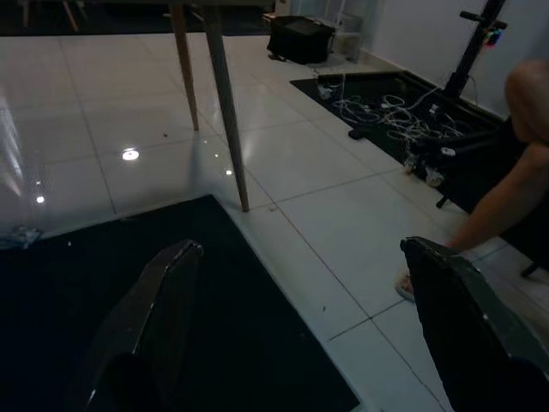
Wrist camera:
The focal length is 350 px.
the spot at x=217, y=214 depth value: 127.7 cm
distance between the spot at x=217, y=214 and the spot at x=322, y=261: 41.4 cm
range delta the spot at x=419, y=205 minus the spot at x=441, y=272: 136.1 cm
